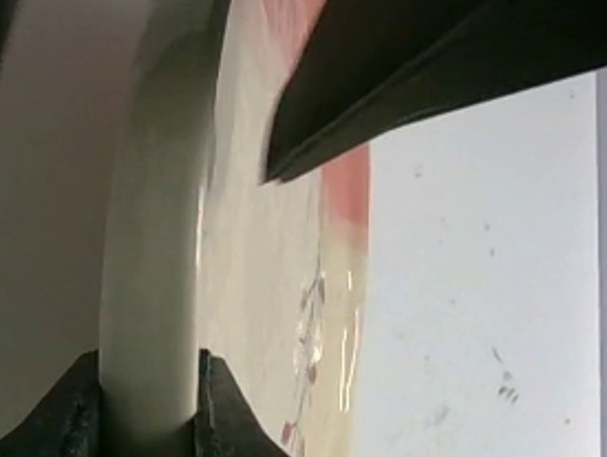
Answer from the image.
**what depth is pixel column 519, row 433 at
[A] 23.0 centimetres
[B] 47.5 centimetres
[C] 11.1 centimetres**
[B] 47.5 centimetres

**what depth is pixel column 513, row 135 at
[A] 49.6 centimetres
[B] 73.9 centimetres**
[A] 49.6 centimetres

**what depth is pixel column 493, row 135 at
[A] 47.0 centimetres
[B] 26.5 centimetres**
[A] 47.0 centimetres

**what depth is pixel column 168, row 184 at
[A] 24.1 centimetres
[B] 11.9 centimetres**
[B] 11.9 centimetres

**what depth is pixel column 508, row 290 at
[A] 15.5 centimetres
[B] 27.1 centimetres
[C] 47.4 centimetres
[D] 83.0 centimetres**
[C] 47.4 centimetres

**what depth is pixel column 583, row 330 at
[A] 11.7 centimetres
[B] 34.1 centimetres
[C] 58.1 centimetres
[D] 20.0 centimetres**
[C] 58.1 centimetres

